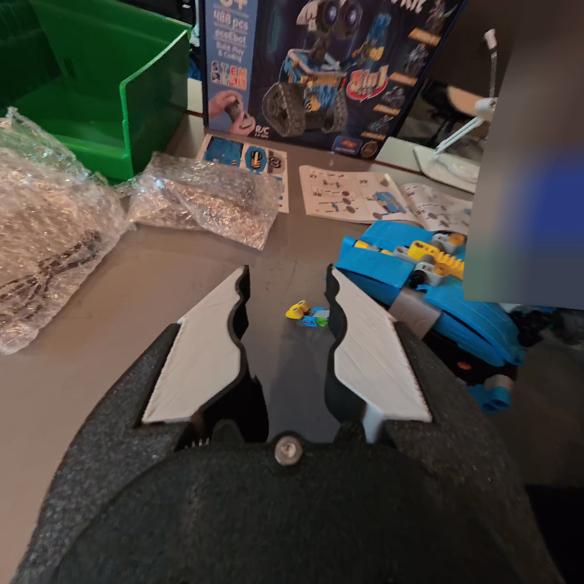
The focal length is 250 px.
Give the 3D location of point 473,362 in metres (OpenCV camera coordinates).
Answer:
(0.104, 0.040, 0.140)

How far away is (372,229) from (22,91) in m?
0.493

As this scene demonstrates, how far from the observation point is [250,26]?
1.001 feet

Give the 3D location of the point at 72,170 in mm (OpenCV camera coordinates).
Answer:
(-189, -105, 211)

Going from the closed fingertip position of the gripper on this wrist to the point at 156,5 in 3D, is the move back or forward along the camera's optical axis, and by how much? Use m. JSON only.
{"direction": "forward", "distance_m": 1.108}

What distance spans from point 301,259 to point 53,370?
0.717ft

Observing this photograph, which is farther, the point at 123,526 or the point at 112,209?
the point at 112,209

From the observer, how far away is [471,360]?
140mm

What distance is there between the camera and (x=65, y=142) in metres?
0.214

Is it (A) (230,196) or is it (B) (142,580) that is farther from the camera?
(A) (230,196)

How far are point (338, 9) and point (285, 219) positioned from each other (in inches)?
10.47

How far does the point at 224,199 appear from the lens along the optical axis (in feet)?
0.762

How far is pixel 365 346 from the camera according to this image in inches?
3.22

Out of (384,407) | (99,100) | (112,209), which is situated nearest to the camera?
(384,407)

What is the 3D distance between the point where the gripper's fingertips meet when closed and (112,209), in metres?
0.180

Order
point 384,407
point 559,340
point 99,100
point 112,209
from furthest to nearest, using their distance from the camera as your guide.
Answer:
point 99,100 > point 559,340 > point 112,209 > point 384,407

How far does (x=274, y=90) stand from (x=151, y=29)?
7.55 inches

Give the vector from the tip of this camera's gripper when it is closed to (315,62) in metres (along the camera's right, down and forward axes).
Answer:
(0.034, -0.308, 0.193)

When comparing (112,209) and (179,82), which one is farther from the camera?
(179,82)

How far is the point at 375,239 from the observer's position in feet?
0.552

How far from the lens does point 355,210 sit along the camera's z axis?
1.156ft

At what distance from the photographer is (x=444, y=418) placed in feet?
0.202

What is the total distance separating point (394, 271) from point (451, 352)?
5.9cm

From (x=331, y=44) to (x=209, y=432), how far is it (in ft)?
1.515

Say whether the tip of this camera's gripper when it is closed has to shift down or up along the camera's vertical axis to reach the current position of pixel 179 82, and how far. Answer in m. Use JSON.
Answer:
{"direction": "up", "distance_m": 0.282}

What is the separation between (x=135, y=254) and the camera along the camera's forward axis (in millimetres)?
225

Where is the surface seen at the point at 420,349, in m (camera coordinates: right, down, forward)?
(0.043, 0.019, 0.081)
